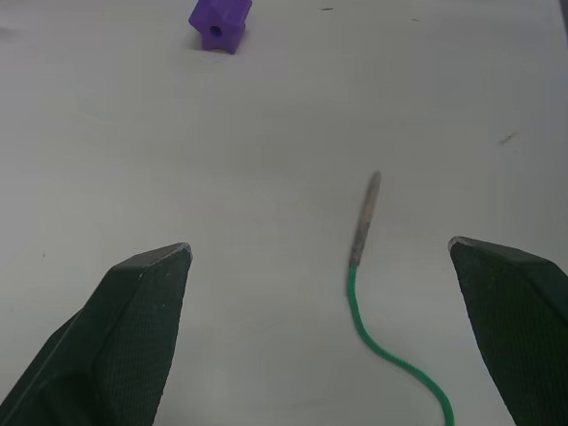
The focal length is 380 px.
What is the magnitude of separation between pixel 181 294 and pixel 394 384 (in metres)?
0.088

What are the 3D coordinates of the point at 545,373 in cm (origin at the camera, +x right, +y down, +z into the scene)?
(4.5, 2.8, 6.5)

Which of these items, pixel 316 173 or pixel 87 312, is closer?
pixel 87 312

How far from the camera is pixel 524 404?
0.232ft

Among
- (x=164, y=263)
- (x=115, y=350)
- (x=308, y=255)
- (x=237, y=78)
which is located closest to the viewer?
(x=115, y=350)

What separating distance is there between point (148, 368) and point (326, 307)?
3.64 inches

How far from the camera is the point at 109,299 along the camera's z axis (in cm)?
6.6

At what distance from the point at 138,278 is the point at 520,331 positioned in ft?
0.238

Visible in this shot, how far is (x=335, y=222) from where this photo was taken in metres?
0.176

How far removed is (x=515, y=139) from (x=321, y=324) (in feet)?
0.494

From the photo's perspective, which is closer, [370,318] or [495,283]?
[495,283]

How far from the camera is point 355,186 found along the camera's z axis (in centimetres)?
18.7

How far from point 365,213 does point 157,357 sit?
0.407 ft

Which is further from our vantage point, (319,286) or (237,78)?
(237,78)

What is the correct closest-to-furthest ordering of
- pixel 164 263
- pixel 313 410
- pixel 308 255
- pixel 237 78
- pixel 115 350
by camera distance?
pixel 115 350
pixel 164 263
pixel 313 410
pixel 308 255
pixel 237 78

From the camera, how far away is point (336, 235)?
0.565 ft

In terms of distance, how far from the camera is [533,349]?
0.067 metres

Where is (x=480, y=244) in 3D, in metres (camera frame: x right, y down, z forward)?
(0.045, 0.007, 0.087)

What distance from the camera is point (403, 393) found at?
13.4 cm

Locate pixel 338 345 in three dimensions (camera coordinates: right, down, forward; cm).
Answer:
(2.1, 5.1, 14.5)

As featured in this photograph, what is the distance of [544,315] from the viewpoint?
0.210 feet

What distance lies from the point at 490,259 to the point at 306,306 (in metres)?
0.086

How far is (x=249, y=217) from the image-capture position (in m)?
0.176
